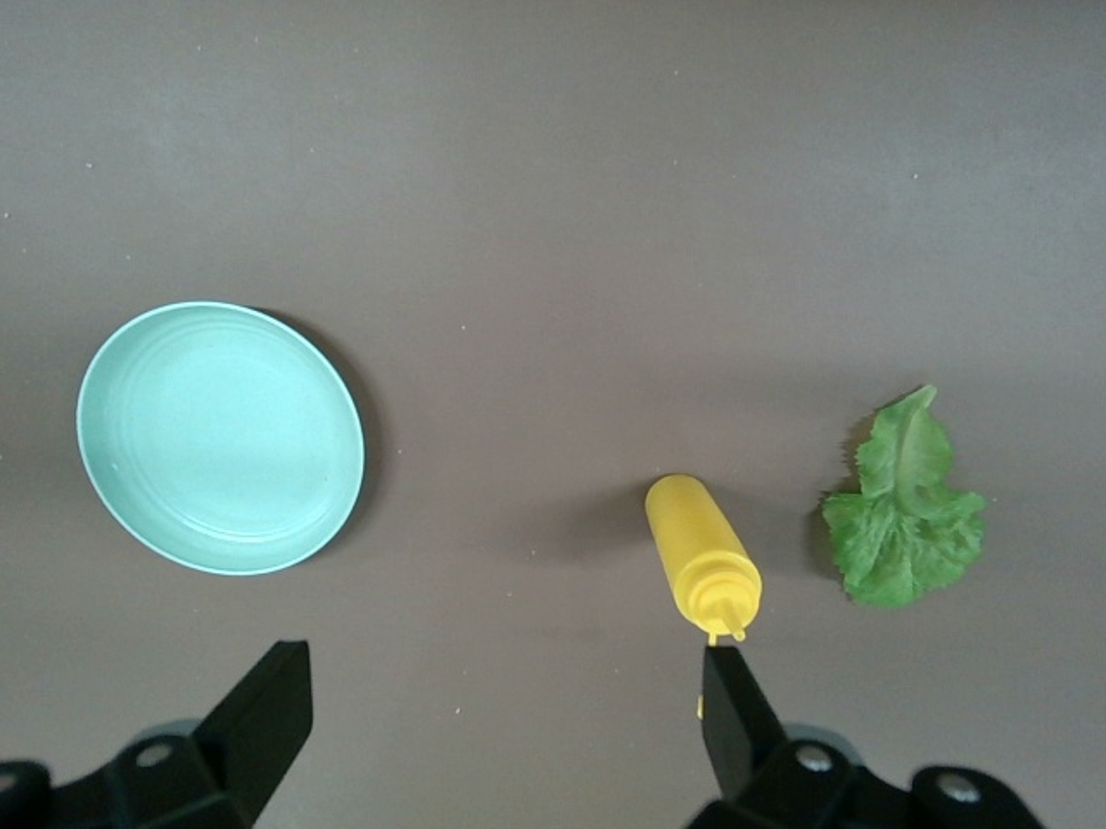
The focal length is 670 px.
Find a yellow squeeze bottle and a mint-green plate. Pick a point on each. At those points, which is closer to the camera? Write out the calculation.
Yellow squeeze bottle: pixel (712, 574), depth ≈ 35.3 cm
Mint-green plate: pixel (220, 439), depth ≈ 48.1 cm
Depths: 35.3 < 48.1
Closer: yellow squeeze bottle
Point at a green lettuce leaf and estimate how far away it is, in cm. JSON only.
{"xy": [904, 534], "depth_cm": 49.1}
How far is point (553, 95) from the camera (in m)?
0.425
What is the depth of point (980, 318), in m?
0.459
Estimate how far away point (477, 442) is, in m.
0.485
